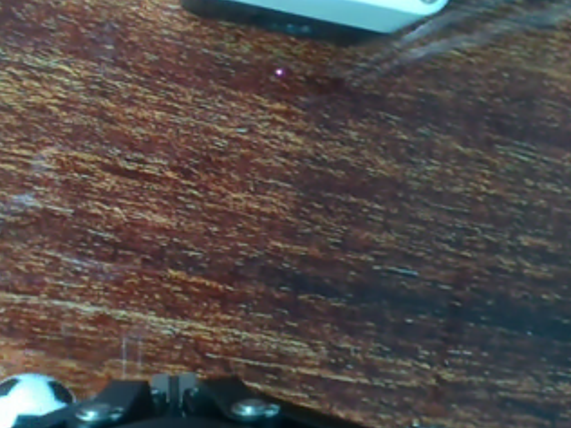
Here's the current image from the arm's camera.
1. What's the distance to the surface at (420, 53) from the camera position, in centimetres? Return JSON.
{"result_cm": 30.8}
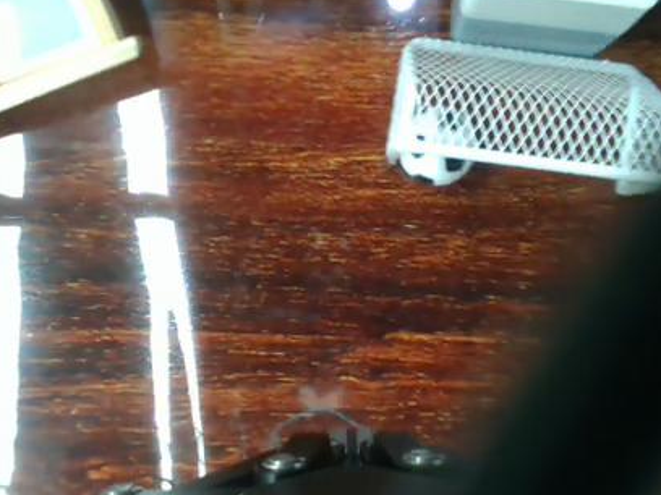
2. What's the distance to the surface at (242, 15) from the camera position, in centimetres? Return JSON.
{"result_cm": 34.8}
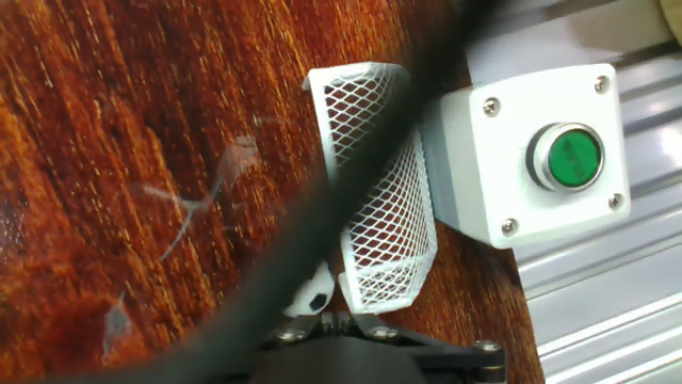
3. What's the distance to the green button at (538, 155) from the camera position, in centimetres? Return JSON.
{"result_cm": 19.9}
